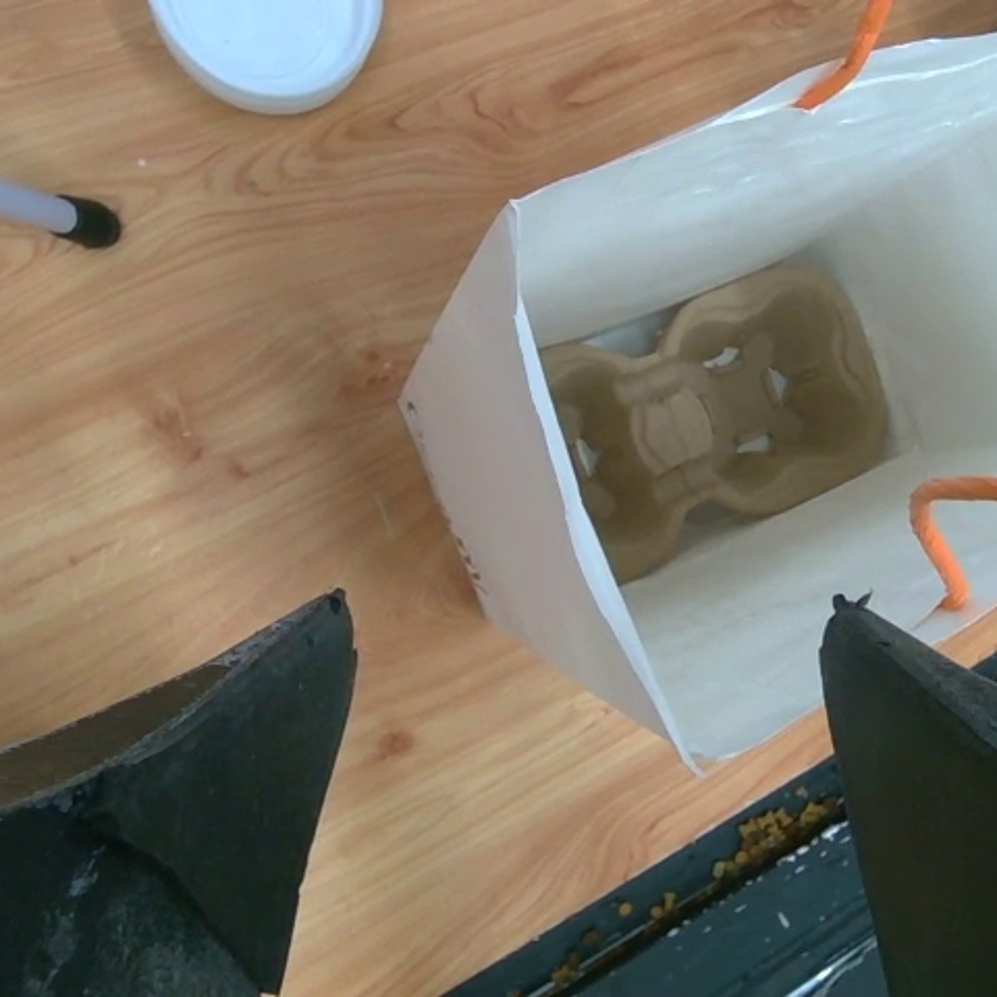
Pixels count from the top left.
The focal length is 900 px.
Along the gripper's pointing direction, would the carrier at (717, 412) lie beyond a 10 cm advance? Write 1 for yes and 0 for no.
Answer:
1
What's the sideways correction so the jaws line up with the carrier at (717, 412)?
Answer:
Right 2.4 in.
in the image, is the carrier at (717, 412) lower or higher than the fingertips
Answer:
Higher.
